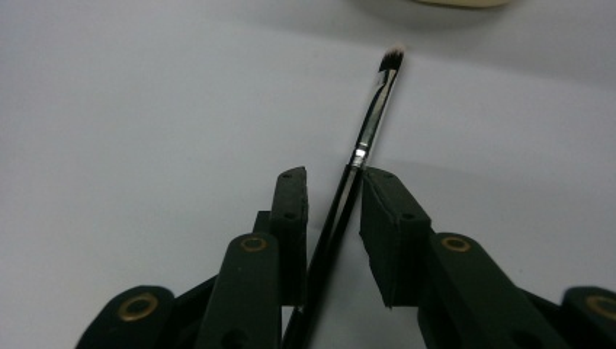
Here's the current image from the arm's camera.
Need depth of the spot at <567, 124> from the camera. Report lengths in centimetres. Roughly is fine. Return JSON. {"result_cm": 11}
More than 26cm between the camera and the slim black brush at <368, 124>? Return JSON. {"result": false}
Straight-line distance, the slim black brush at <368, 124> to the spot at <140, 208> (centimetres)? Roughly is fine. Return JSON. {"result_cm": 10}
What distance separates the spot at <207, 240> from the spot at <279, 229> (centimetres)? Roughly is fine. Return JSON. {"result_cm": 6}
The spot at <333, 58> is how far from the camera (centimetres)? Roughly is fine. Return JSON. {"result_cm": 13}
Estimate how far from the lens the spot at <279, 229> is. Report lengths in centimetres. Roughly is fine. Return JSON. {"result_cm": 7}
